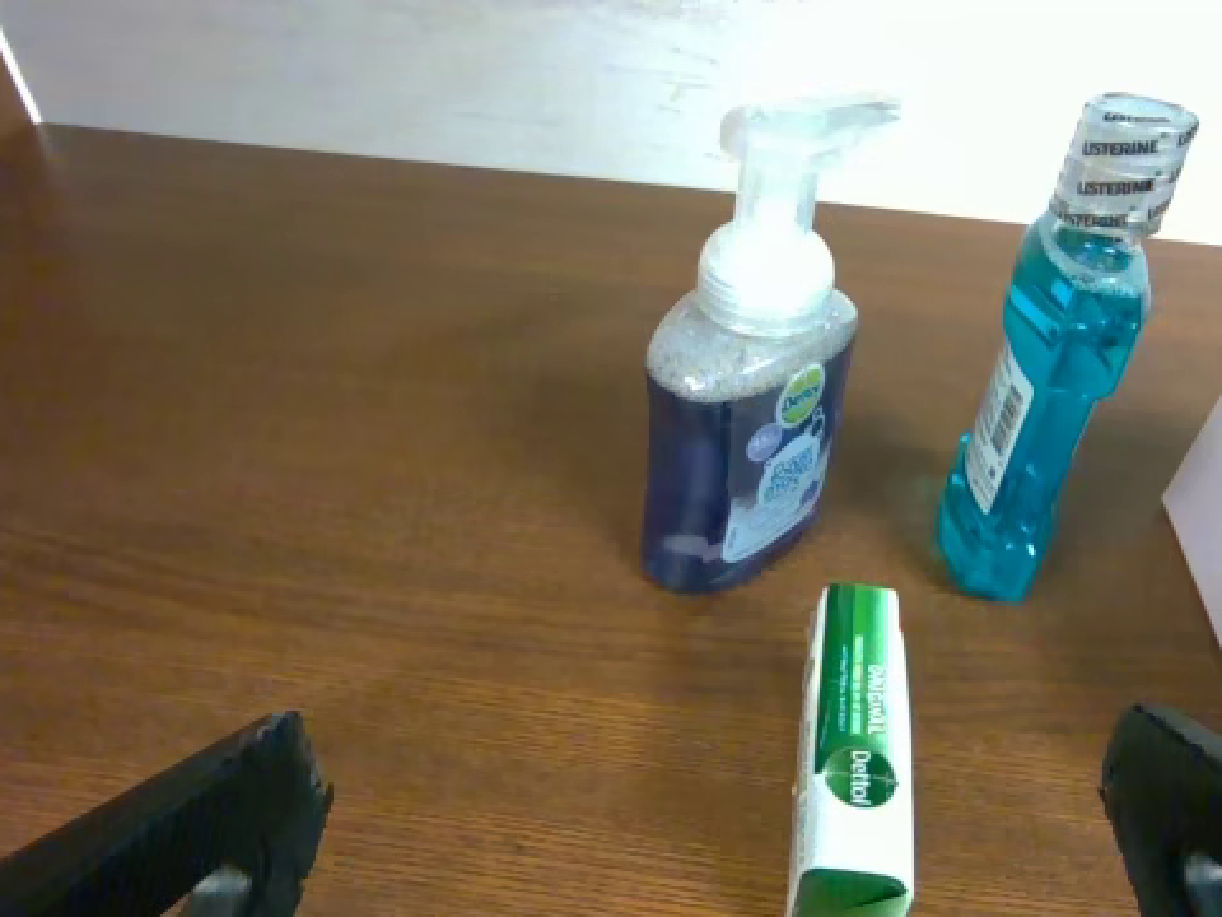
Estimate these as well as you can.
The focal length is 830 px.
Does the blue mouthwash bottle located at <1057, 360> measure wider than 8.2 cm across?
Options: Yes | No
No
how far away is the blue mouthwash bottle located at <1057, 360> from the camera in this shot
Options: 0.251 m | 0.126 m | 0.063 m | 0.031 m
0.251 m
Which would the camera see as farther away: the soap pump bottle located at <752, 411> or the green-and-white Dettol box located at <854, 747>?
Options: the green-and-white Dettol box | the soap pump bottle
the soap pump bottle
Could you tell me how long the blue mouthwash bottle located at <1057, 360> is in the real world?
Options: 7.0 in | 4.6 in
7.0 in
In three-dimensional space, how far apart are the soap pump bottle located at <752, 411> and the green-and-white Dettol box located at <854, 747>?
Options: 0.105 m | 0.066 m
0.105 m
